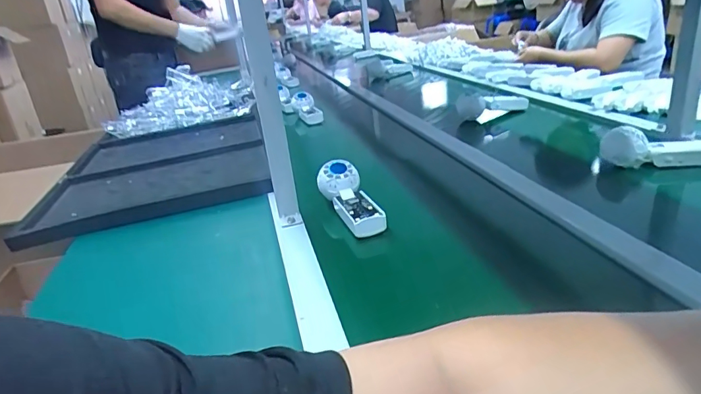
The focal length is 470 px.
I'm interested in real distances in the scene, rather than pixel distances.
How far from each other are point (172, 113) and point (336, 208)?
909 mm

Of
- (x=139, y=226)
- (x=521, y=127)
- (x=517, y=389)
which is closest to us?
(x=517, y=389)

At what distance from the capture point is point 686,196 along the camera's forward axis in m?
0.80

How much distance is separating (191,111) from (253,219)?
0.84 m

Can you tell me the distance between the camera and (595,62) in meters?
1.38

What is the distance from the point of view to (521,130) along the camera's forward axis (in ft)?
5.23

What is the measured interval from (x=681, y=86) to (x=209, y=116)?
1.12 m

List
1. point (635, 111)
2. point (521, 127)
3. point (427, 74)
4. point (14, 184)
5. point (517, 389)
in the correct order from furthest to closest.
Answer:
point (427, 74)
point (521, 127)
point (14, 184)
point (635, 111)
point (517, 389)

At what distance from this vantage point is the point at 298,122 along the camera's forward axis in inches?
52.05

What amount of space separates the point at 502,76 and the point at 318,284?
3.422 feet

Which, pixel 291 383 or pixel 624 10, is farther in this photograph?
pixel 624 10

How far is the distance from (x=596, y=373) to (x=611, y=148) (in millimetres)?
587

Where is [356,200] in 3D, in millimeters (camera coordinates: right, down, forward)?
(8, 5, 673)

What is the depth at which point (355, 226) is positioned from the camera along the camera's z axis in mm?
613

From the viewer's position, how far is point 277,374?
0.707ft

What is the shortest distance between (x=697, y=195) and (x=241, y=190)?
0.75 metres

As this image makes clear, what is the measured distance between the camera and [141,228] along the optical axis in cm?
75.7

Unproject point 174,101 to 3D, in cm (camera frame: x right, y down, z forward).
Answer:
(-51.8, -28.0, 139.2)

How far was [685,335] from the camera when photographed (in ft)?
0.89

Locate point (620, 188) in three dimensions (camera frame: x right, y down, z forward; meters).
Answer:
(0.427, -0.014, 0.749)

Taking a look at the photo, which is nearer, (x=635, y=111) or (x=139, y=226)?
(x=139, y=226)

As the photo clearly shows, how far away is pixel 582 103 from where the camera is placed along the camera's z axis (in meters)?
1.13
